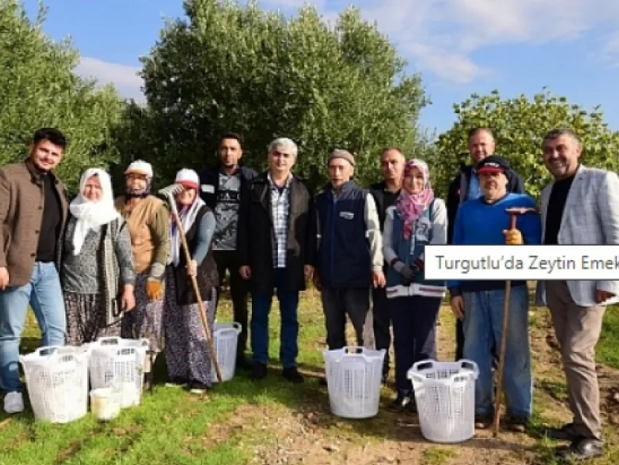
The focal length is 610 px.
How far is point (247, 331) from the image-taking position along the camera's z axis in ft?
26.4

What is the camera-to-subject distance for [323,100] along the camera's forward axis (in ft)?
42.1

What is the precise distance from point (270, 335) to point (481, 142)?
458cm

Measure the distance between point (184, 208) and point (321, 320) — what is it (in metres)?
5.06

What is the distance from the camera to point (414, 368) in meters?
5.26

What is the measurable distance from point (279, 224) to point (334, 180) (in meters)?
0.73

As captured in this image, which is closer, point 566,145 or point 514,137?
point 566,145

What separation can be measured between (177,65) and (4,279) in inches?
407

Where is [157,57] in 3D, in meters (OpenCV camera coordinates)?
(-3.79, -4.35, 15.09)

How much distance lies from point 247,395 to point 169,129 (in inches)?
391

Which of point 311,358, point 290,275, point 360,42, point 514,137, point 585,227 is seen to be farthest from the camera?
point 360,42

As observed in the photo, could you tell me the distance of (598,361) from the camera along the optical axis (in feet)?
28.1

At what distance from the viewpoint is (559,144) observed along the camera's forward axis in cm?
496

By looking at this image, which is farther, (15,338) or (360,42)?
(360,42)

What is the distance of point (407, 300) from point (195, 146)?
972 centimetres

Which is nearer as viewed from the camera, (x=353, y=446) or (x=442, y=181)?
(x=353, y=446)

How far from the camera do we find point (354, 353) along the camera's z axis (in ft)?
19.4

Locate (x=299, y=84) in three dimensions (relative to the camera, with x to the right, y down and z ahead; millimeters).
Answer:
(-221, -3102, 12864)

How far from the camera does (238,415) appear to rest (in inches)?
225

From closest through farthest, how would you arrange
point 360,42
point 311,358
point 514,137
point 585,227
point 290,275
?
point 585,227, point 290,275, point 311,358, point 514,137, point 360,42

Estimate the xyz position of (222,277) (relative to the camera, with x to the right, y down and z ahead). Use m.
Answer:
(-1.02, 0.52, 7.16)

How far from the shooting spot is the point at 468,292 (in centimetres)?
548

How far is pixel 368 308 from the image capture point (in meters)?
6.30
